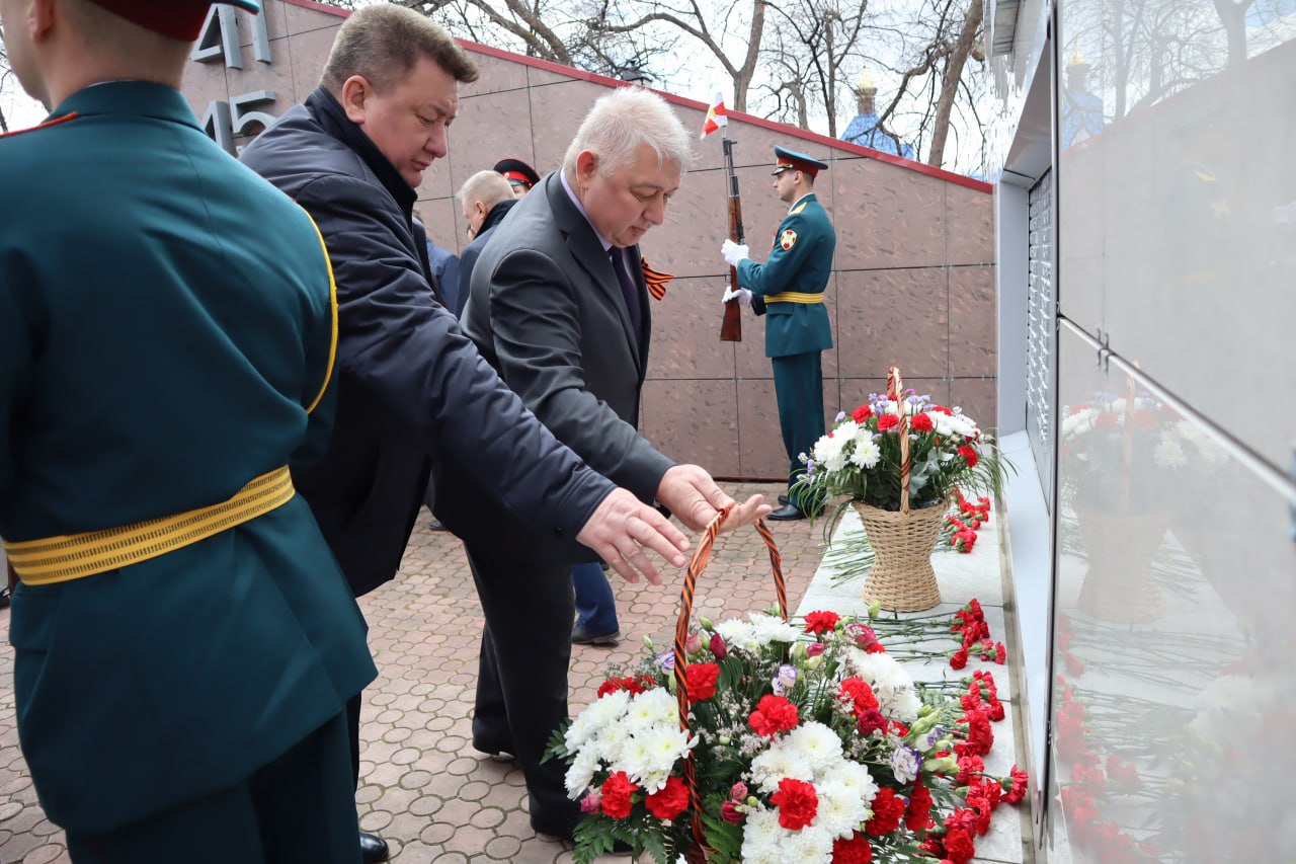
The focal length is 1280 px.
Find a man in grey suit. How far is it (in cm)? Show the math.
Location: (583, 398)
Edges: (532, 823), (615, 92)
Size in pixels = sqrt((615 - 532)^2 + (823 - 92)^2) = 736 px
Actual size ≈ 162.2 cm
Distance = focal length * actual size / size in pixels = 1280 * 162.2 / 736 = 282.1 cm
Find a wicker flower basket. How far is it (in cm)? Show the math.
Location: (901, 537)
Edges: (893, 366), (903, 610)
Size in pixels = sqrt((903 - 893)^2 + (610 - 366)^2) = 244 px
Actual size ≈ 72.7 cm
Distance = focal length * actual size / size in pixels = 1280 * 72.7 / 244 = 381.4 cm
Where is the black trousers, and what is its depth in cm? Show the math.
Location: (525, 675)
Edges: (504, 543), (546, 833)
Size in pixels = sqrt((546 - 504)^2 + (833 - 543)^2) = 293 px
Actual size ≈ 69.5 cm
Distance = focal length * actual size / size in pixels = 1280 * 69.5 / 293 = 303.6 cm
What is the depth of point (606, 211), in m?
2.812
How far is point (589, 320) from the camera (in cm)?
283.5
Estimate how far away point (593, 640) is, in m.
4.294
